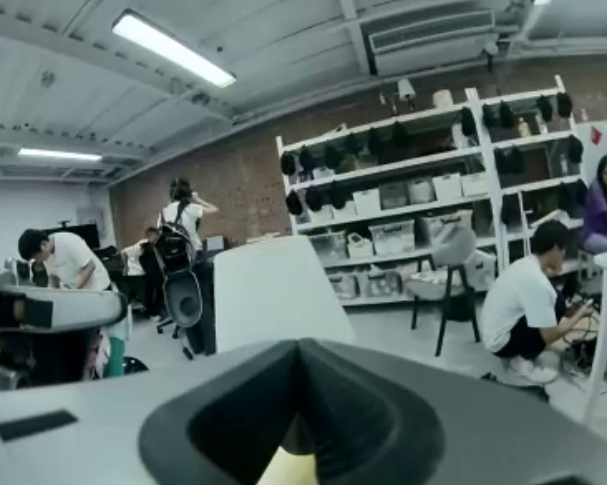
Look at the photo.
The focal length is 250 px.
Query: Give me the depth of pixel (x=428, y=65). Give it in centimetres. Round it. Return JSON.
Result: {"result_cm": 244}
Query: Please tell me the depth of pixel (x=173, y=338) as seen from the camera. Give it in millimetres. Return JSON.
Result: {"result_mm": 2783}
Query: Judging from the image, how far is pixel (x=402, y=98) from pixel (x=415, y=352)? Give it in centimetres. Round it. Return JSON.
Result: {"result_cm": 233}
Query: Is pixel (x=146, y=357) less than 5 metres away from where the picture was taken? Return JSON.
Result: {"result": true}
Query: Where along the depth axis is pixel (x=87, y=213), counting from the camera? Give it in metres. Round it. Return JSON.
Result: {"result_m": 4.19}
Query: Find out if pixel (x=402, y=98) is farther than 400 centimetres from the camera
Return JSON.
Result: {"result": false}
